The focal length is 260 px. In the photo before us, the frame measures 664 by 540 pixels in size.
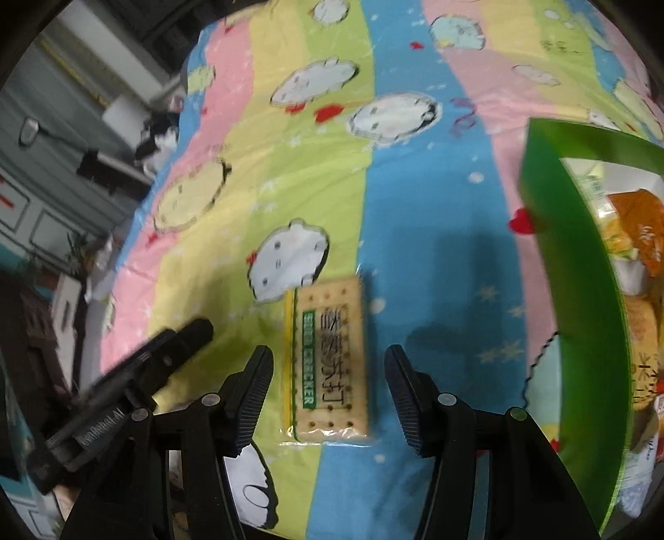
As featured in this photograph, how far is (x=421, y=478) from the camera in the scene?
107 mm

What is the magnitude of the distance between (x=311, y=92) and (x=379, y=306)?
352 millimetres

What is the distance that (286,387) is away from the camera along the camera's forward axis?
14.5 cm

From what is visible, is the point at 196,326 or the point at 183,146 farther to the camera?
the point at 183,146

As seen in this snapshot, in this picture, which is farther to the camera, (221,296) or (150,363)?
(221,296)

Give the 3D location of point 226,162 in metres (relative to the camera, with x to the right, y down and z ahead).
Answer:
(-0.144, -0.170, 0.309)

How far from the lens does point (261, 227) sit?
23.3 centimetres

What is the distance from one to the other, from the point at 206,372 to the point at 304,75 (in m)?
0.49

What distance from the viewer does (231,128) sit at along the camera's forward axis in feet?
1.16

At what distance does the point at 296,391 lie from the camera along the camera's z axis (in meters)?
0.14

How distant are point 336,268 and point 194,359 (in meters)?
0.15

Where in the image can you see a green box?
(581, 290)

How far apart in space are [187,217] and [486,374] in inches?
13.83

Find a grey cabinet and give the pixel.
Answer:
[42,199]

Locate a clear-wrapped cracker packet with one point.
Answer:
[332,361]

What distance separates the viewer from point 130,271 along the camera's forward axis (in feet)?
0.93

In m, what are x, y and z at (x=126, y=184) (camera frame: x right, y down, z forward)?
(-1.031, -0.504, 0.916)

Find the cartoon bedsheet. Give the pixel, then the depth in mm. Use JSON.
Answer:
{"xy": [415, 207], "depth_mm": 181}

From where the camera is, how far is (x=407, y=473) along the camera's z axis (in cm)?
11.2

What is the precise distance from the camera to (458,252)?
156 millimetres

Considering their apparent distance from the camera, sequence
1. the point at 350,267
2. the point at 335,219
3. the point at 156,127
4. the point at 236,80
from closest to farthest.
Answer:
1. the point at 350,267
2. the point at 335,219
3. the point at 236,80
4. the point at 156,127
